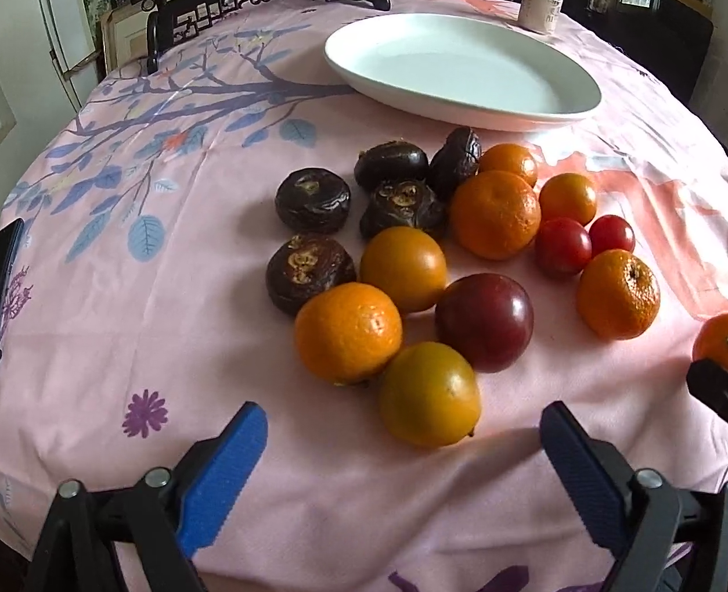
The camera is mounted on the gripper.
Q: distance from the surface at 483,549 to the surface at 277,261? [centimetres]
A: 14.6 cm
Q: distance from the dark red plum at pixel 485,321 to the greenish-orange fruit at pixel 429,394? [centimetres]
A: 3.6 cm
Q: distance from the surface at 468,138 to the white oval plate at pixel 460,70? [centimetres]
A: 17.7 cm
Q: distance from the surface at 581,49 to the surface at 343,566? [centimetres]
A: 61.5 cm
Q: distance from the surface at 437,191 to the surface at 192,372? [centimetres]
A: 15.2 cm
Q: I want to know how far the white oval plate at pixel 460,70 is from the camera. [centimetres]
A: 28.6 cm
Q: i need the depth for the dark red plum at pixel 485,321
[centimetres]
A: 12.4 cm
